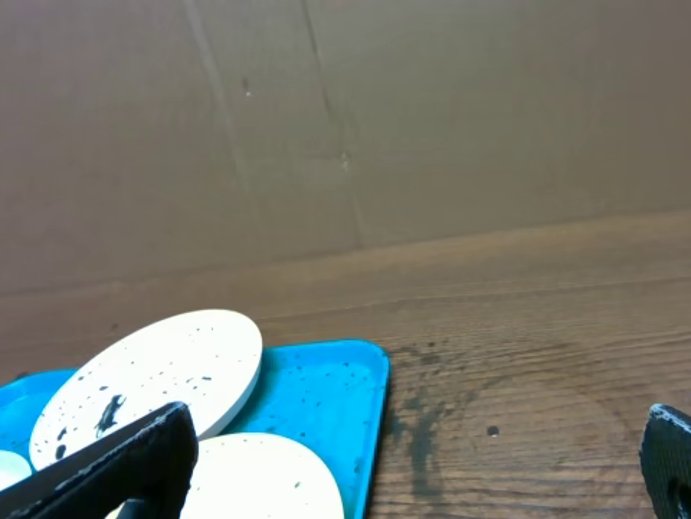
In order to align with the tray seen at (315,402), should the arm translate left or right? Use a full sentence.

For alignment with the tray seen at (315,402), the direction of travel is left.

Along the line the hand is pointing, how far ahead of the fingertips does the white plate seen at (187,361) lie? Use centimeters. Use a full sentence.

Along the gripper's pointing direction, the white plate seen at (187,361) lies ahead of the fingertips by 28.4 centimeters.

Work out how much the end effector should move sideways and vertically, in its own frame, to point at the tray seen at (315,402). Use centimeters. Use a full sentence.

The in-plane displacement from the gripper axis to the tray seen at (315,402) amounts to 8.2 centimeters left and 19.1 centimeters down.

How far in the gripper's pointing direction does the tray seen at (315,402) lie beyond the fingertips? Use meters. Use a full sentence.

In the pointing direction, the distance still to close between the jaws and the tray seen at (315,402) is 0.221 meters.

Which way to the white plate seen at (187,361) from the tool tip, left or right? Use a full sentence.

Relative to the gripper, the white plate seen at (187,361) is on the left.

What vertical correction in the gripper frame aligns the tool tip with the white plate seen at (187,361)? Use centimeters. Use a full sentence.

The up/down move of the end effector in its own frame that lines it up with the white plate seen at (187,361) is 19.9 centimeters down.

